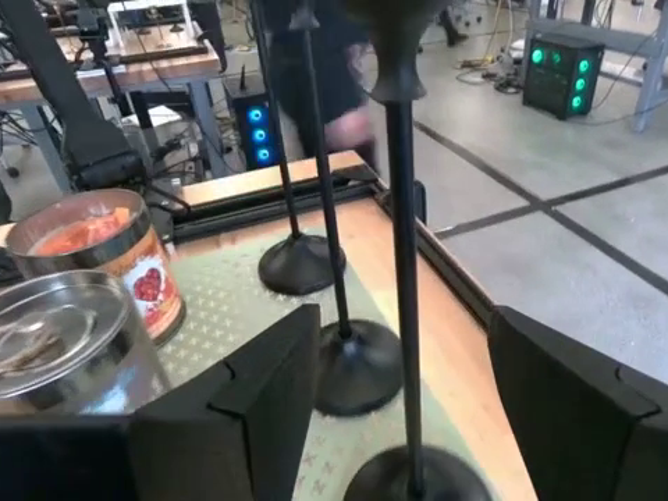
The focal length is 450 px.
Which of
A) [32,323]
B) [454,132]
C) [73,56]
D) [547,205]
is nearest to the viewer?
[32,323]

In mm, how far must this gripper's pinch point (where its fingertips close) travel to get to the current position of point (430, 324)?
390

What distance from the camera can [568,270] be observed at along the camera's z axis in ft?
5.97

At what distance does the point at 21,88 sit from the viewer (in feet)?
5.23

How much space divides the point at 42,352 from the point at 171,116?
119.15 inches

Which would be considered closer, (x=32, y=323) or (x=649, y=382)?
(x=649, y=382)

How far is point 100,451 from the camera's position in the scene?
3.5 cm

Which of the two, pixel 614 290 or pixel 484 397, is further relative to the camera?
pixel 614 290

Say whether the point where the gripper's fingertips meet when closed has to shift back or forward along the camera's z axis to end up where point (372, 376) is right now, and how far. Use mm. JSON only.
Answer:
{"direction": "forward", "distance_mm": 144}

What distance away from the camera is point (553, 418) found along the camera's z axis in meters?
0.07

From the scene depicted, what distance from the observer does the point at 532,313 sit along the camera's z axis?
164.6 cm

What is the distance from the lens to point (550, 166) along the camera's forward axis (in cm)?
256.9

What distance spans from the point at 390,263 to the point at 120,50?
1720 mm

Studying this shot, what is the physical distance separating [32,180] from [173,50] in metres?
1.77

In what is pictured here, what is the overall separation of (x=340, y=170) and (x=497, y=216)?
1646mm

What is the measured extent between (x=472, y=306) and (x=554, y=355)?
1.412 feet

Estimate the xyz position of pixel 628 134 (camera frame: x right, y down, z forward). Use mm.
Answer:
(1957, -772, 2836)

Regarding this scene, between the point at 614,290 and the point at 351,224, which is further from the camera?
the point at 614,290

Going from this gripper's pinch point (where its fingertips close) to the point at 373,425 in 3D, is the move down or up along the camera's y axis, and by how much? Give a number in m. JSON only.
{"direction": "down", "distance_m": 0.077}

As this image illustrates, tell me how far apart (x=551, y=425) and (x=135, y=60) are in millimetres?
1977

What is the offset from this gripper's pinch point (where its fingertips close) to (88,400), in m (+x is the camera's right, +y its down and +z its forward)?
(-0.118, 0.043, 0.083)

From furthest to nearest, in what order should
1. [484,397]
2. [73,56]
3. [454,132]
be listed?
[454,132]
[73,56]
[484,397]

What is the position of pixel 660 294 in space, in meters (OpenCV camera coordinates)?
(1.270, 0.171, 1.654)

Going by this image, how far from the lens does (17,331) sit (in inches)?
7.97

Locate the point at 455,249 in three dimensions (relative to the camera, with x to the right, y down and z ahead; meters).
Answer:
(0.556, -0.003, 2.015)

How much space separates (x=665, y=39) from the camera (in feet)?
8.37

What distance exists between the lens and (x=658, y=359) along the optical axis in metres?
1.42
